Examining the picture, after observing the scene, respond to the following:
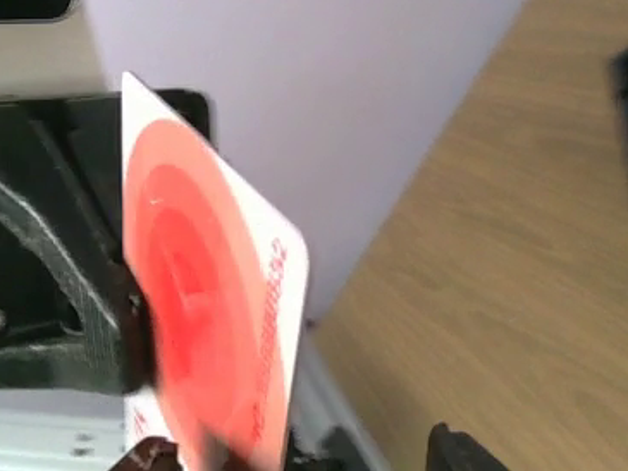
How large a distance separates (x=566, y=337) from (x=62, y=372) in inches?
14.06

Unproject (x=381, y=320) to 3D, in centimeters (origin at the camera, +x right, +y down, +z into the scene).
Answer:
(6.1, 7.8, 61.6)

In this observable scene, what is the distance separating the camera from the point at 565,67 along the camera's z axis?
561 millimetres

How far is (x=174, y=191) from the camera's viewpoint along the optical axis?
0.093 meters

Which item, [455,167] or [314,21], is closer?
[455,167]

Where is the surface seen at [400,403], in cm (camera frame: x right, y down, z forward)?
(6.8, 13.2, 53.2)

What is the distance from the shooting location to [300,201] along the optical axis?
2.389ft

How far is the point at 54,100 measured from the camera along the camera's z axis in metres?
0.159

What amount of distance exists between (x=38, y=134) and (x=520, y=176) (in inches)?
18.11

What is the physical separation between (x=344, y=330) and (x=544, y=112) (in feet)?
0.897

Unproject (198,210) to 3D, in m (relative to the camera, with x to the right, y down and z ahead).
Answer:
(-0.015, -0.003, 0.087)

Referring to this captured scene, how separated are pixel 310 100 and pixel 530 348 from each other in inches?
14.38

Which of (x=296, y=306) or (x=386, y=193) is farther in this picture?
(x=386, y=193)

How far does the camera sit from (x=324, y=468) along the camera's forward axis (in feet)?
1.780

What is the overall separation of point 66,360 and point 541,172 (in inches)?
17.94

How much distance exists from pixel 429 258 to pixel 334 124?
0.197m

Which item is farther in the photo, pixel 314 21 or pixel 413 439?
pixel 314 21

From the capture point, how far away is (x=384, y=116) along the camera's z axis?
72.4 cm

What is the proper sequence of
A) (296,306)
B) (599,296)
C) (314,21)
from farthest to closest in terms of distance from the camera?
1. (314,21)
2. (599,296)
3. (296,306)

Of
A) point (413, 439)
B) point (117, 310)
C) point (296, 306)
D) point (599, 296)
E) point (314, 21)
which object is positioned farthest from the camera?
point (314, 21)

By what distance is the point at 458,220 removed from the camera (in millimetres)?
586

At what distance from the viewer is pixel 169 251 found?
0.324ft

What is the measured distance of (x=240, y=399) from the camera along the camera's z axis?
0.085 meters
